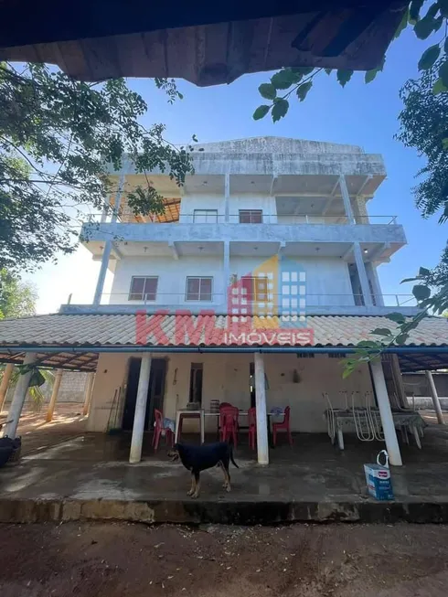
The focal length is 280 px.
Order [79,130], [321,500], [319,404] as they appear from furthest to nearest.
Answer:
1. [319,404]
2. [79,130]
3. [321,500]

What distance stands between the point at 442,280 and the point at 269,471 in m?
5.42

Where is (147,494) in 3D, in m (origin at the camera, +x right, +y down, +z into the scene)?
(-1.19, 3.05, 4.34)

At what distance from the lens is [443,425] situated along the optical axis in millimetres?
11039

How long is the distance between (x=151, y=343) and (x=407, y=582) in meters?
5.23

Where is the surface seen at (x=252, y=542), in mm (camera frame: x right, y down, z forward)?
(368, 3121, 3559)

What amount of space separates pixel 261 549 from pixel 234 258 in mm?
10446

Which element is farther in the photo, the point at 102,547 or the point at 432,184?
the point at 432,184

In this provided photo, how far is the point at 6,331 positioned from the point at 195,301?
20.5 feet

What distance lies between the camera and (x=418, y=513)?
405 centimetres

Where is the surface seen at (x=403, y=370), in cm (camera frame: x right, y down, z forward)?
(824, 331, 1277)

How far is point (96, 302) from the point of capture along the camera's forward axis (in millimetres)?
10820

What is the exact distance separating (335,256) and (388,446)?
852 cm

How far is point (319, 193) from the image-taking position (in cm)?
1386

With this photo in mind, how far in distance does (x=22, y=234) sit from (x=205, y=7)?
887cm

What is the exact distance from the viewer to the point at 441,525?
3.98m

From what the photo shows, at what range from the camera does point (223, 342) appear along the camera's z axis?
20.6ft

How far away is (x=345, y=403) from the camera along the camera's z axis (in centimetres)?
938

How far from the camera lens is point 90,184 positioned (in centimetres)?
700

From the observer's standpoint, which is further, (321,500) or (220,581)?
(321,500)

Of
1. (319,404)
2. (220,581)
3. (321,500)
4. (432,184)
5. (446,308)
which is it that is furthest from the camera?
(319,404)

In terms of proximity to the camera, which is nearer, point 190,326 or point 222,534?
point 222,534

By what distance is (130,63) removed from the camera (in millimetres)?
1189
